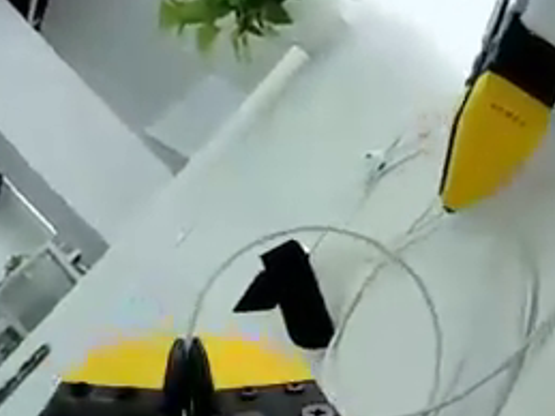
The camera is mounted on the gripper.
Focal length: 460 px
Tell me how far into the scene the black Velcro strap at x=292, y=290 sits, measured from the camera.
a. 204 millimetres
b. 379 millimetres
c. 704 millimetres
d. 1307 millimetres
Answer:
a
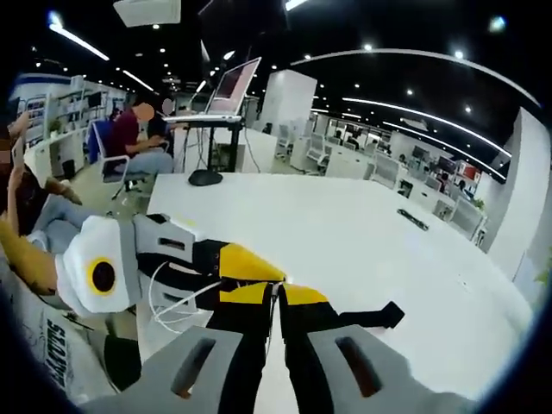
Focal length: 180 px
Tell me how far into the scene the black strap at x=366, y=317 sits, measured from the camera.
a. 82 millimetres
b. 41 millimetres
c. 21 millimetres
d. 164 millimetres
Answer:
d
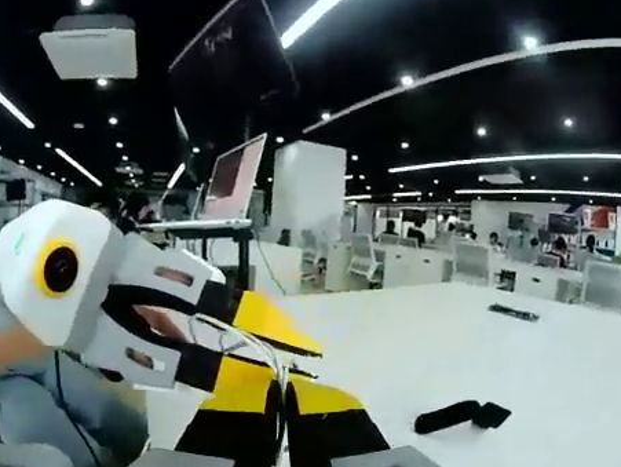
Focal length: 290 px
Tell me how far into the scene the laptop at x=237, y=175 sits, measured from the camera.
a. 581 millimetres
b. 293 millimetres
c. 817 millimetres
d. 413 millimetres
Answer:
c
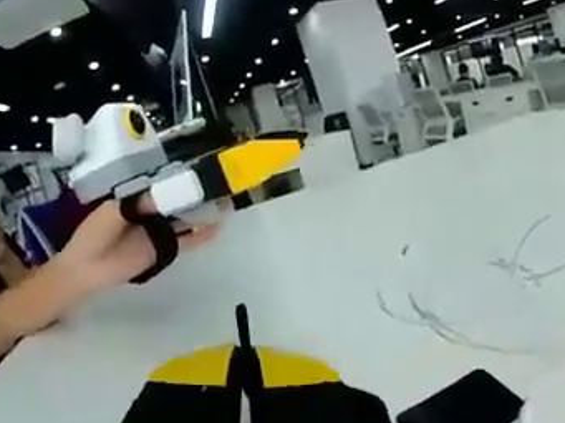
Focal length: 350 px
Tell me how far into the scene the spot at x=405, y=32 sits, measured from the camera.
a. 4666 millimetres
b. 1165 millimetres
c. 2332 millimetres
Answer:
a
